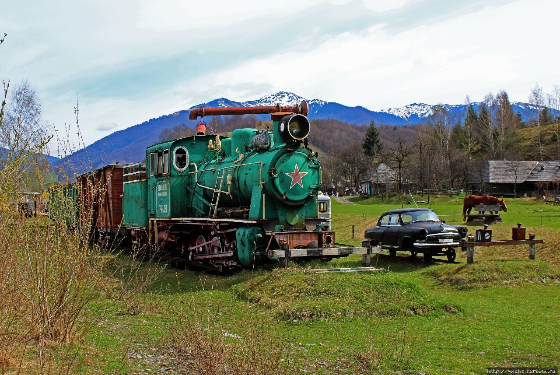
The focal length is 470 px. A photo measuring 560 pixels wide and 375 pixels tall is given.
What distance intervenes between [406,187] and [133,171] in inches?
2242

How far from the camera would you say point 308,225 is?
559 inches

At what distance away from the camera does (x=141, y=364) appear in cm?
653

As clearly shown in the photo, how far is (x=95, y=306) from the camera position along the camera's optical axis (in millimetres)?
10039

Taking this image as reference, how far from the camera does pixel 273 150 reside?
45.9ft

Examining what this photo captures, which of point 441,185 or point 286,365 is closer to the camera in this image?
point 286,365

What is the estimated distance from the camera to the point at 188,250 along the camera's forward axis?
1766 centimetres

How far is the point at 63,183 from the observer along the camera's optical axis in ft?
22.6

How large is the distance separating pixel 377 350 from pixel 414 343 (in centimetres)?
92

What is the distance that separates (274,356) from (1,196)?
363cm

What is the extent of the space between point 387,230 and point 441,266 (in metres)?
3.55

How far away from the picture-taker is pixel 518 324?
339 inches

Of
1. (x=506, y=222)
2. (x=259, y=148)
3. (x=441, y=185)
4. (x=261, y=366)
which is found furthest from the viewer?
(x=441, y=185)

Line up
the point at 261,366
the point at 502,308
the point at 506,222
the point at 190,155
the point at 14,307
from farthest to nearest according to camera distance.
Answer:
the point at 506,222, the point at 190,155, the point at 502,308, the point at 14,307, the point at 261,366

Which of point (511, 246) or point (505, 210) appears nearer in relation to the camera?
point (511, 246)

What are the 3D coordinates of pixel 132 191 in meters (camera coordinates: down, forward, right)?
(0.17, 20.58, -6.39)

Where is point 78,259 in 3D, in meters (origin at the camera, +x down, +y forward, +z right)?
(1.02, 6.70, -2.85)

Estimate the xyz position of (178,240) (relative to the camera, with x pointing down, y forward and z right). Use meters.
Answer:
(2.00, 18.09, -3.88)

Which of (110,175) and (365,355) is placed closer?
(365,355)

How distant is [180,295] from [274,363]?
287 inches

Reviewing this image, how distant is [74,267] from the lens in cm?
653

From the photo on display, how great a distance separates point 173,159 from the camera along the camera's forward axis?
17.4 m

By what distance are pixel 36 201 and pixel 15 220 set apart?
1.19 meters
